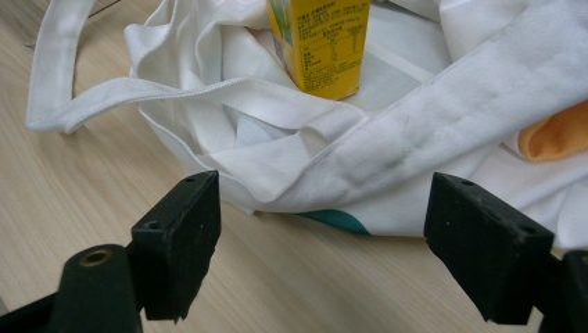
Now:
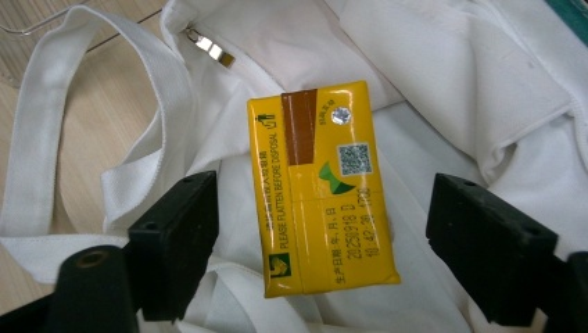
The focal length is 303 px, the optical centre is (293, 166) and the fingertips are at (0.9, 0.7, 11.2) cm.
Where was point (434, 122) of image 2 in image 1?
out of view
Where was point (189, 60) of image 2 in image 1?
out of view
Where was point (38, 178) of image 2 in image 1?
[56, 100]
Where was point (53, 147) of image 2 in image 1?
[68, 80]
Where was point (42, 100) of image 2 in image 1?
[57, 45]
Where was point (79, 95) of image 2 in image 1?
[88, 45]
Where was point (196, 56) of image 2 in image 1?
out of view
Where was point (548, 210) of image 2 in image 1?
out of view
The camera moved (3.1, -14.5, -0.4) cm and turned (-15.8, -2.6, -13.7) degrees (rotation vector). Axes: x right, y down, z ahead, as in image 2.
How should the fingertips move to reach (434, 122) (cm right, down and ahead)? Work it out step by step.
Same point in image 1: out of view, so can't triangulate
Depth by eye ≈ 19.3 cm
Right of the camera = (x - centre x) × depth / focal length = (434 - 293) × 19.3 / 303 = 9.0 cm
Down from the camera = (y - centre y) × depth / focal length = (122 - 166) × 19.3 / 303 = -2.8 cm
Offset = (right, down, depth) - fingertips = (9.0, -2.8, 19.3) - (0.9, 0.7, 11.2) = (8.1, -3.5, 8.1) cm
Between the fingers? no
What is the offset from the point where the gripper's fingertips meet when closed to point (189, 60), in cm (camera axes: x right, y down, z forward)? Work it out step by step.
Same point in image 1: out of view, so can't triangulate
Depth by eye ≈ 18.1 cm
Right of the camera = (x - centre x) × depth / focal length = (189 - 293) × 18.1 / 303 = -6.2 cm
Down from the camera = (y - centre y) × depth / focal length = (60 - 166) × 18.1 / 303 = -6.3 cm
Offset = (right, down, depth) - fingertips = (-6.2, -6.3, 18.1) - (0.9, 0.7, 11.2) = (-7.1, -7.0, 6.9) cm
Between the fingers? no
